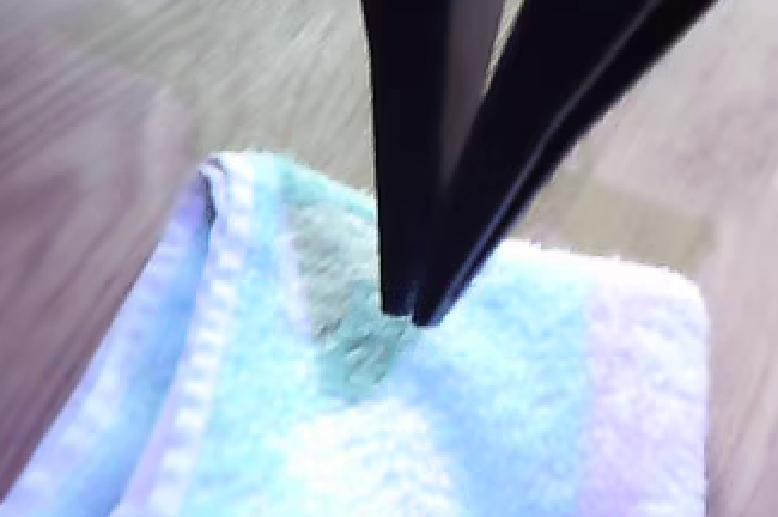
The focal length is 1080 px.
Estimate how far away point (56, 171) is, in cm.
26.6
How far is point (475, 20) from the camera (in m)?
0.168
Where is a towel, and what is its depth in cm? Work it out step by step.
Location: (281, 475)
Opposite edges: (27, 465), (702, 465)
Apparent size = 702 - 27 = 675 px
True size ≈ 12.8 cm
Distance from the camera = focal length * true size / apparent size = 1080 * 12.8 / 675 = 20.5 cm
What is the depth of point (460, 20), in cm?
15.9
